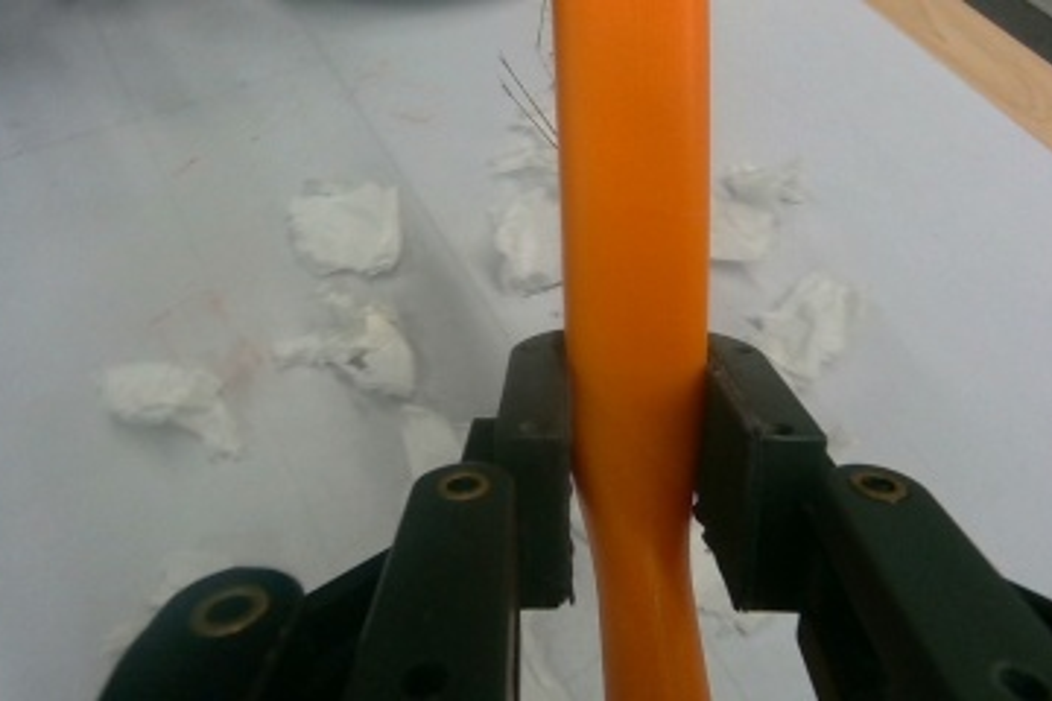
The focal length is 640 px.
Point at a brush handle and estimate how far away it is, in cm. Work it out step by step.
Position in the image: (635, 249)
Opposite edges: (568, 350), (705, 350)
Size in pixels = 705 − 568 = 137 px
Actual size ≈ 2.0 cm
Distance = focal length × actual size / size in pixels = 640 × 2.0 / 137 = 9.3 cm
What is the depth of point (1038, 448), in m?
0.245
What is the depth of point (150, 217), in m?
0.267
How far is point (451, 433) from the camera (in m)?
0.225
